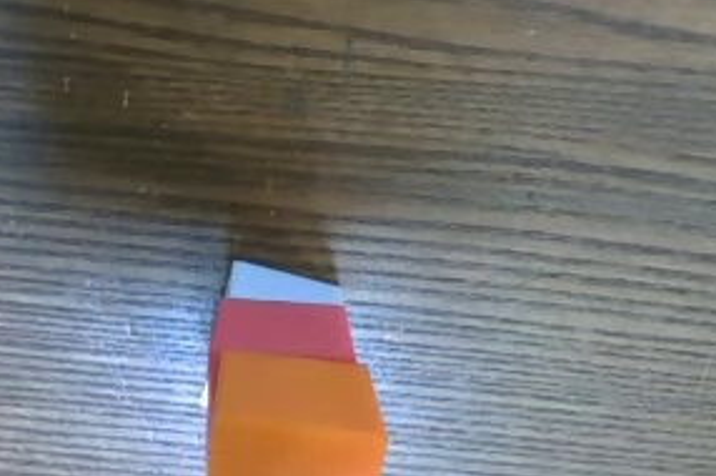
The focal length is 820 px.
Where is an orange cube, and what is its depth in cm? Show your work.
Position in the image: (296, 442)
Endpoints: (211, 416), (384, 444)
Apparent span = sqrt((384 - 211)**2 + (444 - 416)**2) = 175 px
Actual span ~ 2.9 cm
Distance = focal length * actual span / apparent span = 820 * 2.9 / 175 = 13.6 cm
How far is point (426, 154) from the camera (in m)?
0.179
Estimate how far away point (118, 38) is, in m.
0.171
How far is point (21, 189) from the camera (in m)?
0.183
